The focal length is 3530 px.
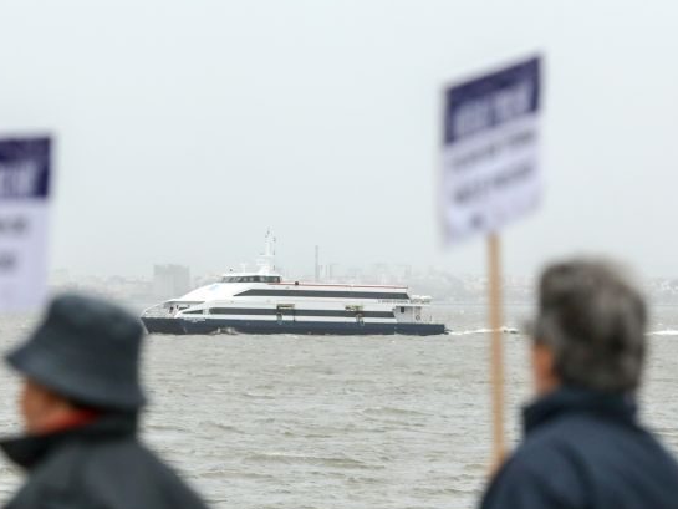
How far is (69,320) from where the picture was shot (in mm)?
6683

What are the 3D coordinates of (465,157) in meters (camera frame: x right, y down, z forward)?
(0.27, -0.21, 7.56)

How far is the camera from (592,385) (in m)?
6.29

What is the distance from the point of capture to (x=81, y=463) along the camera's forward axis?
643cm

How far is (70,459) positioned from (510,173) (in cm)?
151

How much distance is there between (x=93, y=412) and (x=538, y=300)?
2.95ft

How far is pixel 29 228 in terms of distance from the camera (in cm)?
739

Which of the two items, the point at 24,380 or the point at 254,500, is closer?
the point at 24,380

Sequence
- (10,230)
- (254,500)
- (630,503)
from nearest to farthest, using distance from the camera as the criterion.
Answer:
(630,503), (10,230), (254,500)

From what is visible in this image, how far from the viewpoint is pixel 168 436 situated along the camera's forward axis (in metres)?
60.0

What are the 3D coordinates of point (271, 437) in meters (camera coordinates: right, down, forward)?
(-1.16, 3.16, 61.05)

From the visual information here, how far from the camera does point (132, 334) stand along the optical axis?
6.75m

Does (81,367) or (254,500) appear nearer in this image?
(81,367)

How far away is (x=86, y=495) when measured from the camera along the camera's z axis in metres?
6.32

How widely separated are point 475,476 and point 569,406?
43210 millimetres

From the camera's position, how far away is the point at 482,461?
5416 centimetres

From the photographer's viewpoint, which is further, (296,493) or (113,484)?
(296,493)

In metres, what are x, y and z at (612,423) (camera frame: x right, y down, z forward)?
(0.49, 0.30, 6.34)

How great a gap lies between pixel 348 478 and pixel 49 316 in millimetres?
41021

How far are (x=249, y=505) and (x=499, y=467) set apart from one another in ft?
113

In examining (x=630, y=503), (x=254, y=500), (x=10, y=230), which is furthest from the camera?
(x=254, y=500)

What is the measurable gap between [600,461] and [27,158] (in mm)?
1679

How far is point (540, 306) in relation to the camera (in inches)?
250
